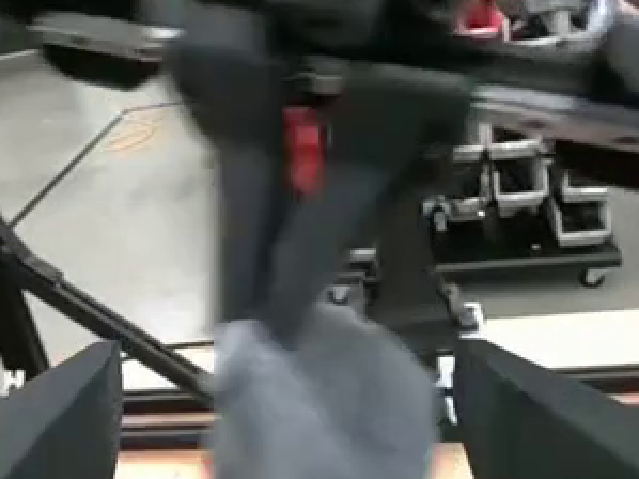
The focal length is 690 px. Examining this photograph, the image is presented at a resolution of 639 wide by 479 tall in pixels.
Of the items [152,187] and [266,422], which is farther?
[152,187]

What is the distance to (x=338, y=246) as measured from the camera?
15.8cm

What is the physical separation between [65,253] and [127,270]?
0.41 metres

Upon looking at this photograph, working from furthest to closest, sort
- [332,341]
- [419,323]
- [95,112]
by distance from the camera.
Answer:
[95,112]
[419,323]
[332,341]

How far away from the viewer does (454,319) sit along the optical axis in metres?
0.60

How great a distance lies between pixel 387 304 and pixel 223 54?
1.475ft

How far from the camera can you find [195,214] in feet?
10.15

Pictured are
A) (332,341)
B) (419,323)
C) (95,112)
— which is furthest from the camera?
(95,112)

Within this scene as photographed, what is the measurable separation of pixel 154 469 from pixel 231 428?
0.54 meters

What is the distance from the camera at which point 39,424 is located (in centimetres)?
7.0

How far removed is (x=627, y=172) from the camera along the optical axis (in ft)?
0.62

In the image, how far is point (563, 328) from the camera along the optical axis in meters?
0.75

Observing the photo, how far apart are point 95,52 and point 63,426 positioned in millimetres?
155

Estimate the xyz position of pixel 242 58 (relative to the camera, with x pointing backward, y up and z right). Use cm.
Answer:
(-15.8, 4.1, -1.8)

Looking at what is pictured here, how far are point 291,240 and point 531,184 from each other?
84.47 inches

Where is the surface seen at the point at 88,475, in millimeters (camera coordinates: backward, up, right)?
(-83, -30, -29)

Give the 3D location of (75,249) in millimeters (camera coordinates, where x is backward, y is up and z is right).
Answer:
(-2966, -43, -1089)

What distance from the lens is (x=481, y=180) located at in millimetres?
2213

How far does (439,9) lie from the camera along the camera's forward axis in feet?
0.56

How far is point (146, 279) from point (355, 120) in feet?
8.42

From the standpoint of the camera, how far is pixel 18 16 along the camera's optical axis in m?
0.18

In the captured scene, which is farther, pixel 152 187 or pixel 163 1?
pixel 152 187

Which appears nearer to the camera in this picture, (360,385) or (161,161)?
(360,385)
